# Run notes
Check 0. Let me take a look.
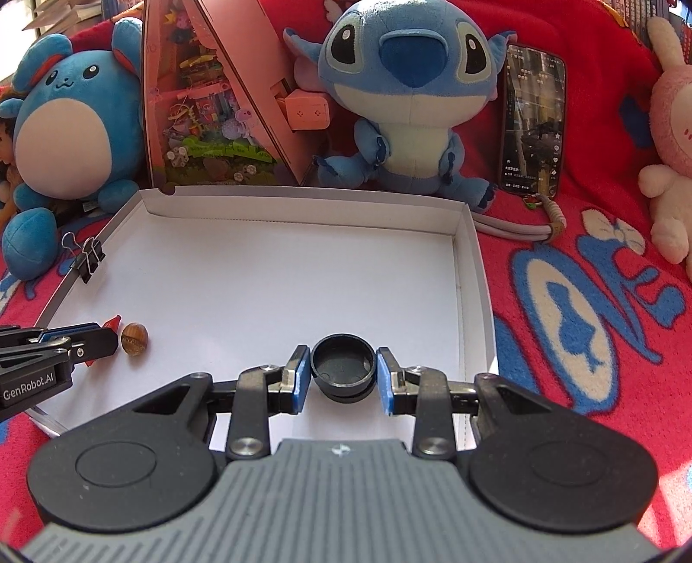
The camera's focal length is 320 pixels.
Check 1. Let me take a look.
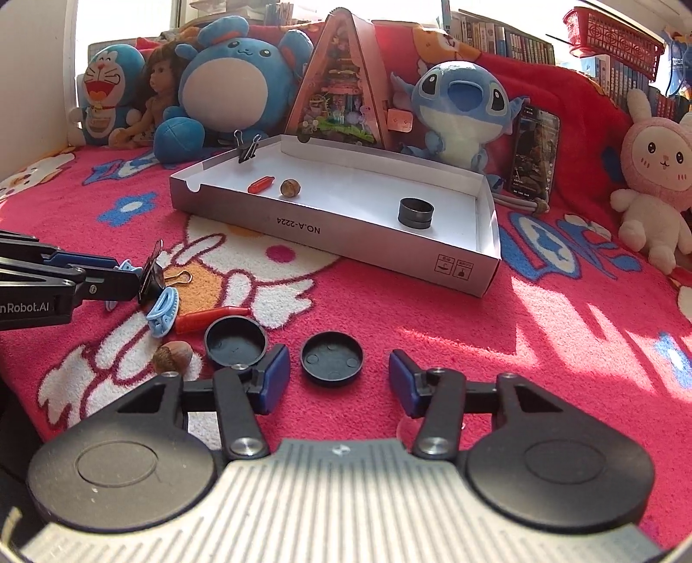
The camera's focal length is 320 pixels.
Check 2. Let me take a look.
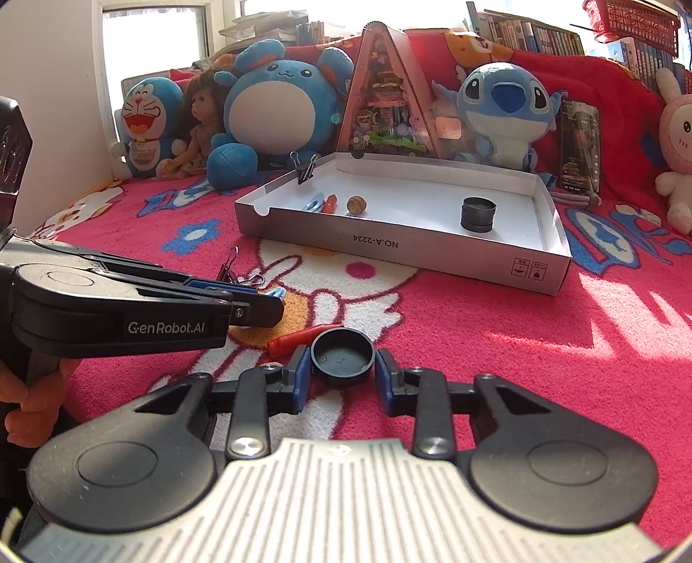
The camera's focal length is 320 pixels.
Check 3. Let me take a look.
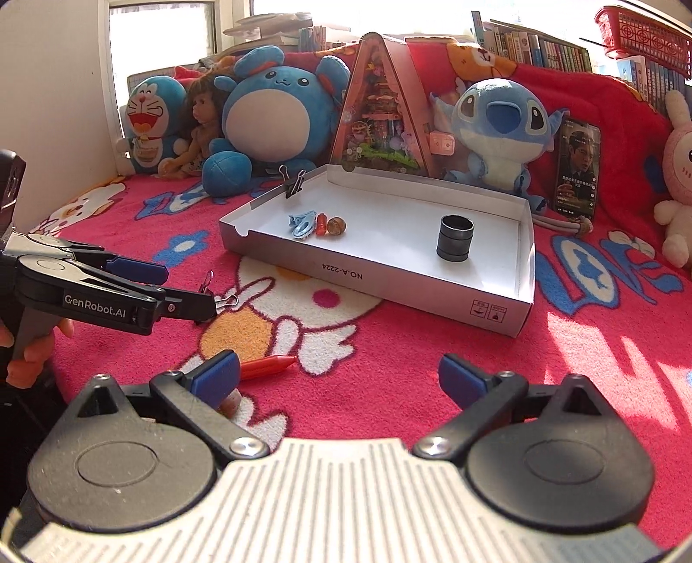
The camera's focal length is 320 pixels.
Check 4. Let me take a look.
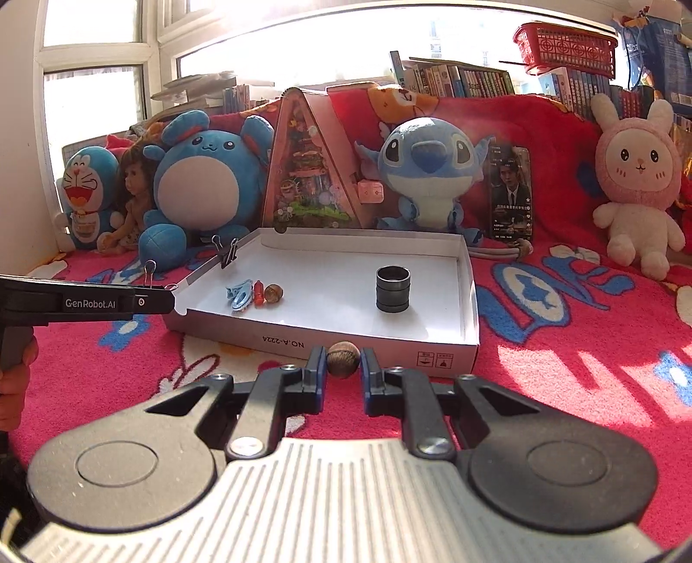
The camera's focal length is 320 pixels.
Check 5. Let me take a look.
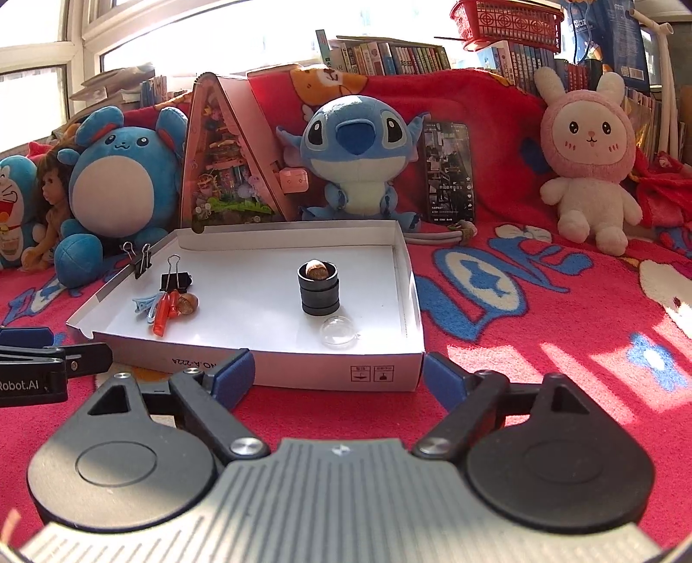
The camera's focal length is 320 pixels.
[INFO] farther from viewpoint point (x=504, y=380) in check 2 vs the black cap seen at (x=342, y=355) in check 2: the black cap seen at (x=342, y=355) in check 2
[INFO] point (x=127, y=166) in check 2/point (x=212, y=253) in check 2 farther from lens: point (x=127, y=166) in check 2
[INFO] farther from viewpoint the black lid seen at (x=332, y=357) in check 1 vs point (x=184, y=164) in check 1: point (x=184, y=164) in check 1
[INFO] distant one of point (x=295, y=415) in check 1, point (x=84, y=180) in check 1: point (x=84, y=180) in check 1
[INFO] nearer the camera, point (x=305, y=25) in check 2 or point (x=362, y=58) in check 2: point (x=362, y=58) in check 2
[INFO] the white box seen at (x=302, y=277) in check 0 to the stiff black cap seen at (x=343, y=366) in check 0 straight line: 8.7cm
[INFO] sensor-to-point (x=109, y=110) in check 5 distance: 34.7cm
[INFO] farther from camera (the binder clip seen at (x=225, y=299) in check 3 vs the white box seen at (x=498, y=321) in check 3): the binder clip
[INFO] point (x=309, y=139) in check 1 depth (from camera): 43.7cm
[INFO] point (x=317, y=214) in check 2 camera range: 26.3cm
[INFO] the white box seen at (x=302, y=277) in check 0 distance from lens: 22.3cm
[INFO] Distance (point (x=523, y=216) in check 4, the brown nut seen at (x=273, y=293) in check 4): 40.1cm
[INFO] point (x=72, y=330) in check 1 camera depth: 15.3cm
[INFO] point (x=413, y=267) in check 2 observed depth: 25.0cm
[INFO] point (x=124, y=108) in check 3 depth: 58.2cm
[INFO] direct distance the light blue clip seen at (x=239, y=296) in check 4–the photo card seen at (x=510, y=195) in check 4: 42.9cm
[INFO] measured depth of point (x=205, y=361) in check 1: 15.2cm
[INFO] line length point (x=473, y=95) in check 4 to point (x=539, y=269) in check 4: 35.3cm
